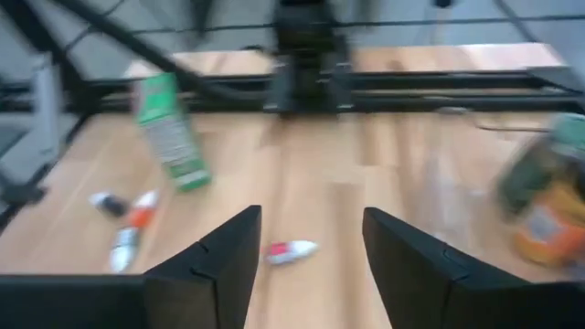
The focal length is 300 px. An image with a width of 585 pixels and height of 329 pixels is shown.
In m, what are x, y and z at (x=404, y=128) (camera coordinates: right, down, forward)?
(0.158, -0.052, 0.410)

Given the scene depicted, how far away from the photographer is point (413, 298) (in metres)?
0.071

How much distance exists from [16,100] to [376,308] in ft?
2.115

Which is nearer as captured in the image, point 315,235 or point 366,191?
point 315,235

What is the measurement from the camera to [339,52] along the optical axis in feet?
1.616

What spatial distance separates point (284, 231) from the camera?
32.5 cm

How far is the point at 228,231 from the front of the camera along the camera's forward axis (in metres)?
0.081

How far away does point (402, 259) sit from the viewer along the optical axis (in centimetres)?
7.5

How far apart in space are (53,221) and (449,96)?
548 mm

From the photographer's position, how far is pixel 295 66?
0.400 metres

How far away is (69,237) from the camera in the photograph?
1.126 feet

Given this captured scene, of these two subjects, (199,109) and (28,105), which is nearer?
(199,109)

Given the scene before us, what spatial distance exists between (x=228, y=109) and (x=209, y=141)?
66 mm

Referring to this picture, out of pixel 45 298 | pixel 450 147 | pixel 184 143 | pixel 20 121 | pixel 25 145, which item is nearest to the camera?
pixel 45 298

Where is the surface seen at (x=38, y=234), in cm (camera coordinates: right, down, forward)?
(-29.9, 8.1, 34.9)

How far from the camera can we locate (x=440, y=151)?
380mm

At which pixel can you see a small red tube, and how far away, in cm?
[292,251], 29.4 cm

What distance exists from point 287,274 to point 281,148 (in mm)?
172
